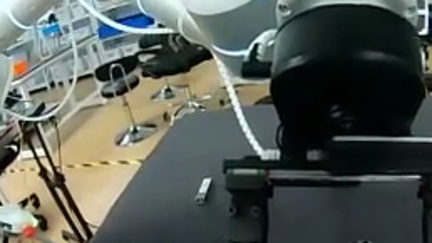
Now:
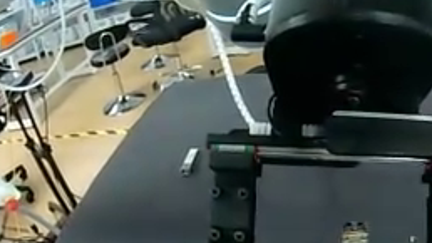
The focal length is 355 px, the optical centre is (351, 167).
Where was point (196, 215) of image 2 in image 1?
[213, 240]
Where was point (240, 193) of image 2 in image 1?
[253, 211]
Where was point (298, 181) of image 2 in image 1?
[308, 205]
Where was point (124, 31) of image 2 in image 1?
[134, 62]
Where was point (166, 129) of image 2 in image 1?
[180, 159]
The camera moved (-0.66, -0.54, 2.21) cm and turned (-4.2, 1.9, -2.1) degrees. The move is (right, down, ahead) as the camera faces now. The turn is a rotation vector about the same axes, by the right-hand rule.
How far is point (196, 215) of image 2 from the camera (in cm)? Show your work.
Match in image 1: (213, 240)
Lens distortion: too large to triangulate
Depth: about 40.5 cm
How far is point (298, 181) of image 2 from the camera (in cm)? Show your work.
Match in image 1: (308, 205)
Lens distortion: small
Without the rotation = (308, 205) rotated by (4.2, -1.9, 2.1) degrees = (295, 177)
Shift in y = 177 - 181 = -4 px, too small to triangulate
Depth: about 45.5 cm
